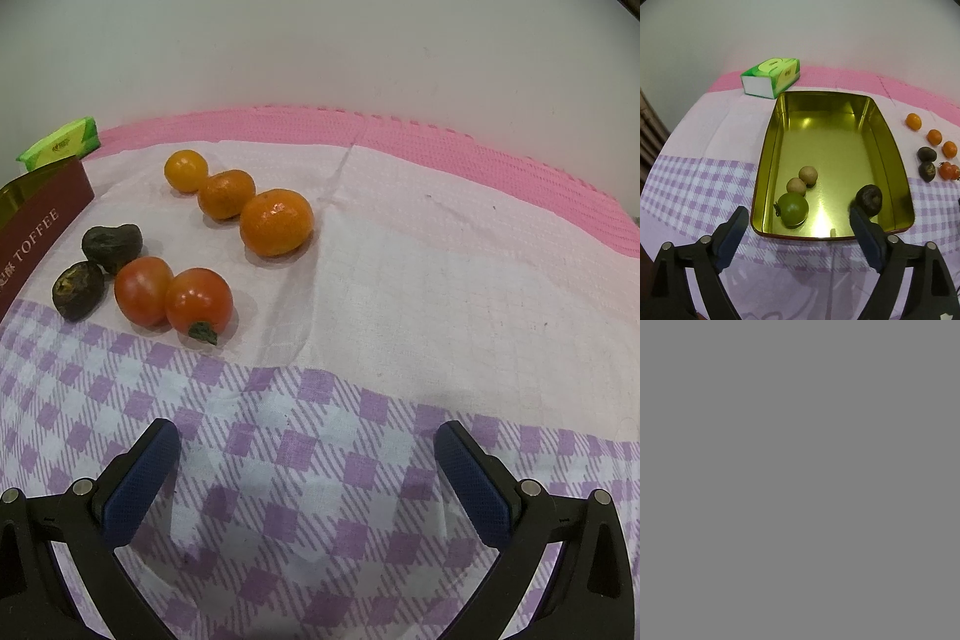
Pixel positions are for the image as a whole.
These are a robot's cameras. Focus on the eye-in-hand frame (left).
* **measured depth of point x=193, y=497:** 0.09 metres
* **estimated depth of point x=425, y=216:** 0.20 metres
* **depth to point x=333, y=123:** 0.32 metres
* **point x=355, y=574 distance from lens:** 0.08 metres
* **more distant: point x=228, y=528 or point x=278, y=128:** point x=278, y=128
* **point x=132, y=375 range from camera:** 0.12 metres
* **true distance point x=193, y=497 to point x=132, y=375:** 0.06 metres
